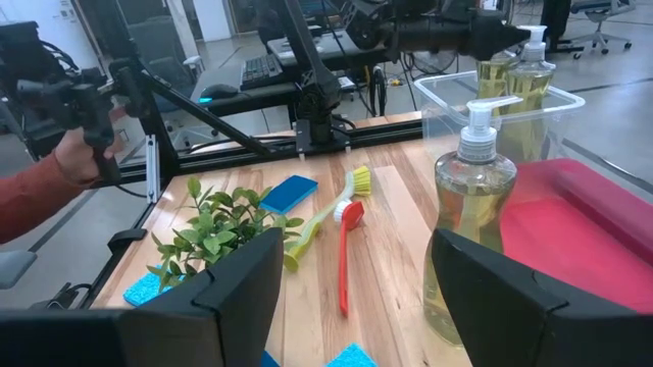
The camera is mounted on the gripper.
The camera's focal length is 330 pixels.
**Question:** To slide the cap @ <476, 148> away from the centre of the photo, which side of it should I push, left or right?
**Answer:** Left.

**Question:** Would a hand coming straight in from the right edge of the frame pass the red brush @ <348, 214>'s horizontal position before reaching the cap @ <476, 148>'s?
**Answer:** No.

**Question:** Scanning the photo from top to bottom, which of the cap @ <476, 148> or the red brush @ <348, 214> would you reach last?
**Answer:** The red brush.

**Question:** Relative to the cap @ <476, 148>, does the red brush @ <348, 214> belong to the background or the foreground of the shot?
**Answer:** The background.

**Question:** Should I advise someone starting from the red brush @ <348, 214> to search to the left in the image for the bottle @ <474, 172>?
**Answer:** No.

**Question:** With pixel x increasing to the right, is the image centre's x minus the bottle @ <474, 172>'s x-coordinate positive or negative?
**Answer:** Negative.

